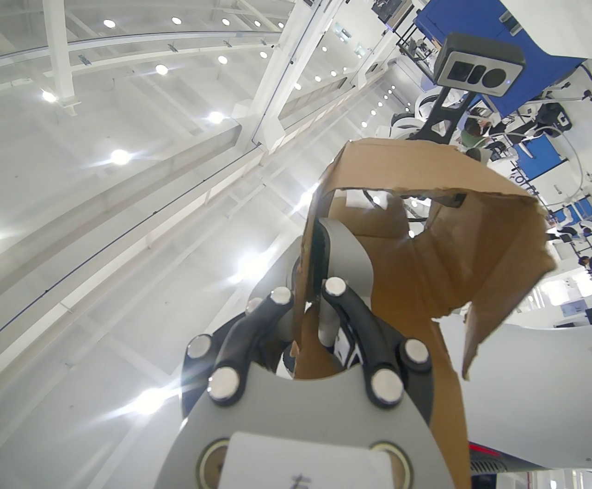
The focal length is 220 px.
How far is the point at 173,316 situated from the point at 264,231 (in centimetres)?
226.1

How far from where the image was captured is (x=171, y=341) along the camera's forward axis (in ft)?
11.025

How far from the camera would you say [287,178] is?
5.517 meters

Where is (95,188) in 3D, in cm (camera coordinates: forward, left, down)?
(319.9, 325.5, -71.5)

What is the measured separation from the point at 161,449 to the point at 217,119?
234.43 inches

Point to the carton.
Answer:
(439, 241)

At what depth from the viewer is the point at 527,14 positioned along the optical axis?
38.1 cm

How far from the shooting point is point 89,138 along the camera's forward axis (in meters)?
3.212

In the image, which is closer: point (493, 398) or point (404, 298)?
point (404, 298)

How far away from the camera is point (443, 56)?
180 mm

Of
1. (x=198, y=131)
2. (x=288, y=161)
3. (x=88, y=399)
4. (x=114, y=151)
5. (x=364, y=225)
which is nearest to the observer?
(x=364, y=225)

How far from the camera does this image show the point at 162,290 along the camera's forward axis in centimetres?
360.0

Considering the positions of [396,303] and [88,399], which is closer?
[396,303]

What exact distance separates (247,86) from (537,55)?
5.987 metres

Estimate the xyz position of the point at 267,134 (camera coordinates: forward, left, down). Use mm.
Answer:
(5194, 868, -2373)

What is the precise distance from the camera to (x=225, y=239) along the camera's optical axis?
14.165 ft

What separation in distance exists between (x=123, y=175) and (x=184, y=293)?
7.248 ft

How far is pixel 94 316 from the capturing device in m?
3.123
